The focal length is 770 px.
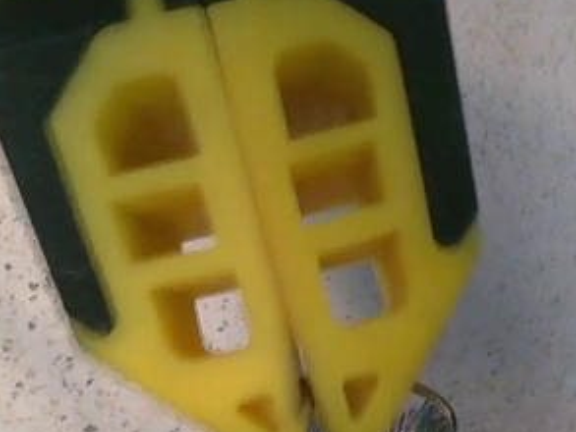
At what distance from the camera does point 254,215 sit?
0.298ft

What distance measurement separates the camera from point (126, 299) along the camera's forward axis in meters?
0.092

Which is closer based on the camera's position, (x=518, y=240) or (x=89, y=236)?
(x=89, y=236)

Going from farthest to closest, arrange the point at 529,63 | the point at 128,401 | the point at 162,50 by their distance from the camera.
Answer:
the point at 529,63
the point at 128,401
the point at 162,50

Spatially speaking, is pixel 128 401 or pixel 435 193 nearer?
pixel 435 193

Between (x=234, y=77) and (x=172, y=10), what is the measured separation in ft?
0.034

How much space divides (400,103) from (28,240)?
259mm

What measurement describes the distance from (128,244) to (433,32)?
0.143 feet

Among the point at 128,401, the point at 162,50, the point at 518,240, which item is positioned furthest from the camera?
the point at 518,240

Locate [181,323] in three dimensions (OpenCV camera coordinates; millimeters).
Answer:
(-14, 14, 99)

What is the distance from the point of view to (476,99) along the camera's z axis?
1.359ft

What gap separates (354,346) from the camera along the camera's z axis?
0.311 ft

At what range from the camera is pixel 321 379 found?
0.095 meters

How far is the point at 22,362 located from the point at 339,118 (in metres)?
0.236

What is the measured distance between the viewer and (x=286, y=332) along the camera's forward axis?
0.094m

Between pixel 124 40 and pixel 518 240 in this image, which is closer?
pixel 124 40

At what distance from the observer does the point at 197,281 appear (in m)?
0.094

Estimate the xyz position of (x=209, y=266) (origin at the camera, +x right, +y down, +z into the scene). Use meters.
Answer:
(-0.009, 0.006, 0.093)

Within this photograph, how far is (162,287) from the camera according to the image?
94 mm

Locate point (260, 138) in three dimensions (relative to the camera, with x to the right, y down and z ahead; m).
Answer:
(-0.003, -0.009, 0.089)

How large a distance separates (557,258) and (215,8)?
33.6cm

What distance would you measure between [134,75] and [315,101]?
0.024 meters

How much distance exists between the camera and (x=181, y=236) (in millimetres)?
102
